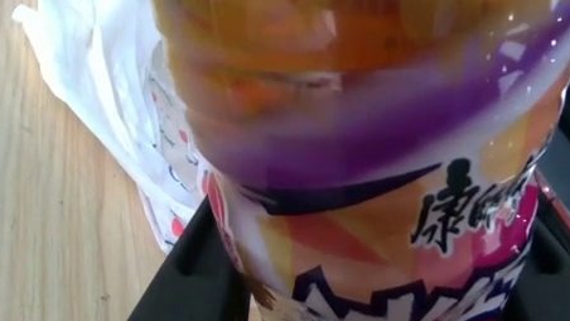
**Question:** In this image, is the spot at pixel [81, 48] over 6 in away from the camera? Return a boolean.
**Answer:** True

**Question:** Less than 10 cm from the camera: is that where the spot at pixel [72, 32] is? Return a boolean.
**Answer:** False

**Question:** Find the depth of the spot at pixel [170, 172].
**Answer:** 27.4 cm.

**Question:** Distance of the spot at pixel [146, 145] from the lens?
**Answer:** Roughly 27.1 cm from the viewpoint.

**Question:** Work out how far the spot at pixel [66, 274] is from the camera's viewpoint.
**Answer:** About 19.2 cm from the camera.

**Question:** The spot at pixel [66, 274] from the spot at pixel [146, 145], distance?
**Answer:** My estimate is 9.9 cm.

